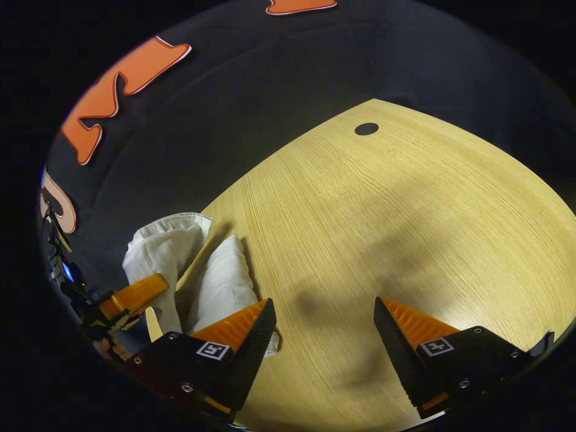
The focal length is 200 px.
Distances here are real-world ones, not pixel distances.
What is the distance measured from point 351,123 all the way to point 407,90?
239 mm

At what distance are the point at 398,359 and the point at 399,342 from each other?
14 mm

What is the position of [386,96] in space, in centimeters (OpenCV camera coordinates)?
(25.7, -38.9, 39.0)

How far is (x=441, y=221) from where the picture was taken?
0.173 meters

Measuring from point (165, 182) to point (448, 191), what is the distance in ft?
1.925

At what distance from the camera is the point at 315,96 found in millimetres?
374

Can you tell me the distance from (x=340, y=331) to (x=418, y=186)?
237 millimetres

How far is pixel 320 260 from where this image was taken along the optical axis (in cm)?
24.8

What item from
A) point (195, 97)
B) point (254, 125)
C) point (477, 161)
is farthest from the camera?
point (254, 125)

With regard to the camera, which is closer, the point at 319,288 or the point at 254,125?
the point at 319,288

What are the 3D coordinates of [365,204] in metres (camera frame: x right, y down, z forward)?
(0.108, -0.018, 0.252)

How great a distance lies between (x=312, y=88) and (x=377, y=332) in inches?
20.38

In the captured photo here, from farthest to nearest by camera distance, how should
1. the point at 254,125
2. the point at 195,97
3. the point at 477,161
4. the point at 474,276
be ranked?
the point at 254,125
the point at 195,97
the point at 477,161
the point at 474,276

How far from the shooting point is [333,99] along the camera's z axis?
0.390m

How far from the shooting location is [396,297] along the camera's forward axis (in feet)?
0.543

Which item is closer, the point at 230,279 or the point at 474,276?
the point at 474,276

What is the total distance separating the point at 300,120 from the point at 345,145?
164mm

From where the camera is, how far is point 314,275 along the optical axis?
0.241 meters

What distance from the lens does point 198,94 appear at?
285 millimetres

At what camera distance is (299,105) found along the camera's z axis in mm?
386

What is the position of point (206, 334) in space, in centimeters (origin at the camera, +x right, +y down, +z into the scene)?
(-5.4, 7.9, 8.8)

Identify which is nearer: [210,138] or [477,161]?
[477,161]

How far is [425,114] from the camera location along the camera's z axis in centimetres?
26.6
